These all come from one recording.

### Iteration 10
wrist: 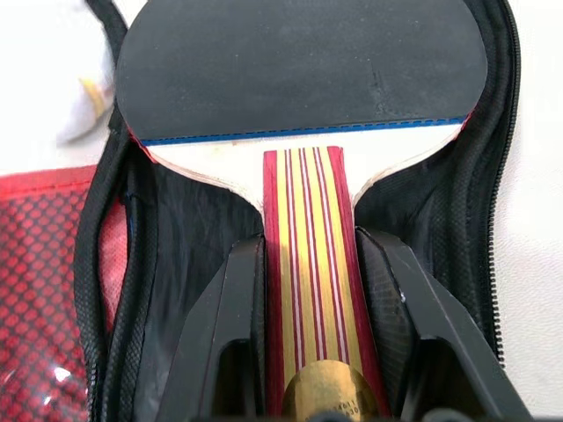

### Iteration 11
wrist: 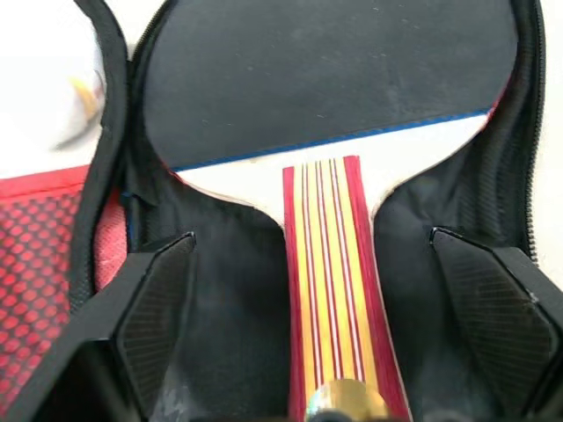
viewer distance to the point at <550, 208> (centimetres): 11.7
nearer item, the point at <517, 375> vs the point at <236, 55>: point at <517, 375>
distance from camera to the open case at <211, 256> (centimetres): 12.1
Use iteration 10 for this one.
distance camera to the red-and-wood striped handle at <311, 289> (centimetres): 7.9
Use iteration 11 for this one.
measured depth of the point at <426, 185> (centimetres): 11.4
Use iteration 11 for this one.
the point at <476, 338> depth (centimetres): 8.0
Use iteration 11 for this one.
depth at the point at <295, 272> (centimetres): 9.4
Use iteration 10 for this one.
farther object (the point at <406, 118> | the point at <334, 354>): point at <406, 118>
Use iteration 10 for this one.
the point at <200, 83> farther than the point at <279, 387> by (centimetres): 5.2
